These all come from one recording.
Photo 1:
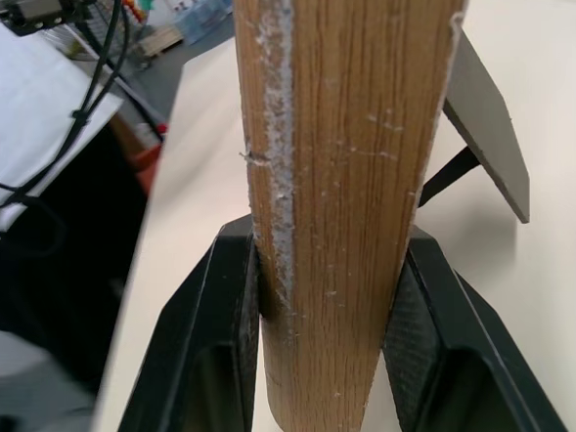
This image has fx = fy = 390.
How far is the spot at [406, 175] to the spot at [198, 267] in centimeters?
3.8
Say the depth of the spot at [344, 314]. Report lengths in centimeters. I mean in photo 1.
7.3
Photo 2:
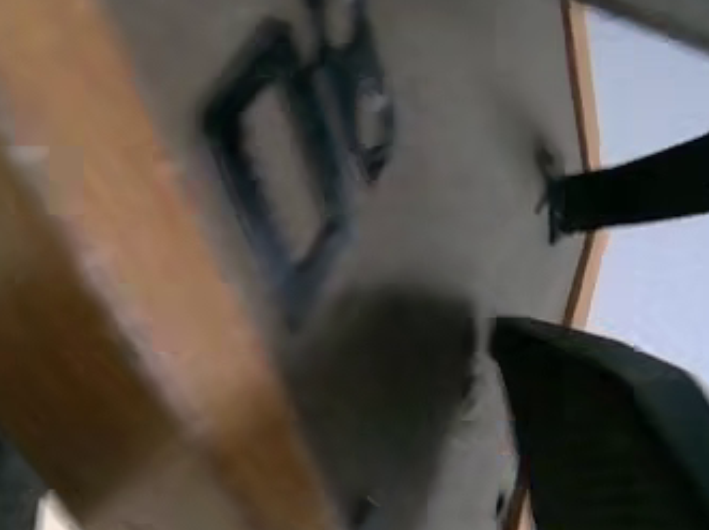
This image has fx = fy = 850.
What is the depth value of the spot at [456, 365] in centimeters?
10.7
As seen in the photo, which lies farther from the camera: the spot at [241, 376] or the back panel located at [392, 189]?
back panel located at [392, 189]
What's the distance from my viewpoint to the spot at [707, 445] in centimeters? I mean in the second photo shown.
7.2
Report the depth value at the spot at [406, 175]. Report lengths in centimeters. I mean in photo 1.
6.0
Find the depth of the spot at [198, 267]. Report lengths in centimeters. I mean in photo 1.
6.7
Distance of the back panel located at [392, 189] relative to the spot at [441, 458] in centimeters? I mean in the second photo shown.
3.2
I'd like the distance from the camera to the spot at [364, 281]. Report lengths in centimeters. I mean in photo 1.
6.9
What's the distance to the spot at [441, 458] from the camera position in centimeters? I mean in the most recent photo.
10.1
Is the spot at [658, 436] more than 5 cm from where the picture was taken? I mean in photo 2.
yes
